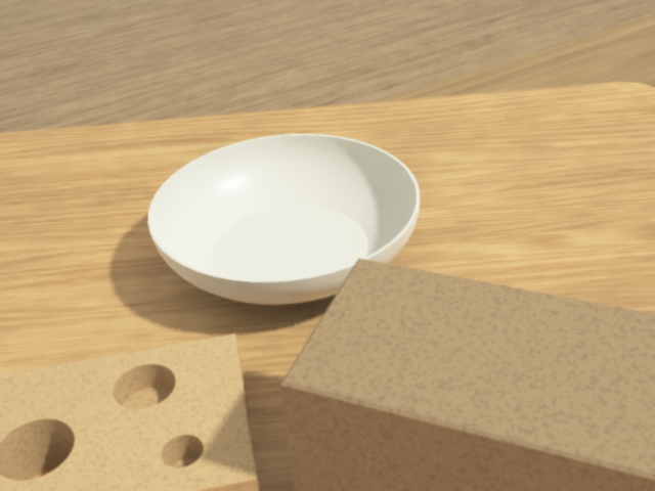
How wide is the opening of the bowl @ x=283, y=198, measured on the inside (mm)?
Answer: 97mm
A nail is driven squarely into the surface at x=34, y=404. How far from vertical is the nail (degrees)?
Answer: 0 degrees
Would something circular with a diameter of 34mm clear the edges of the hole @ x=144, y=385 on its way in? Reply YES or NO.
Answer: NO
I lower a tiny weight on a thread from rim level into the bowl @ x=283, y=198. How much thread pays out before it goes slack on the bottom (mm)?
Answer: 23mm
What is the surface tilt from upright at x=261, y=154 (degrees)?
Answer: 20 degrees
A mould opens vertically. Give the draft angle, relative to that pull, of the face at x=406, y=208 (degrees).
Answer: 32 degrees
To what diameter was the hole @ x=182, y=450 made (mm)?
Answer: 11mm
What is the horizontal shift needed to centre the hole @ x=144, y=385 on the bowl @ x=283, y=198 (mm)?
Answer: 94mm
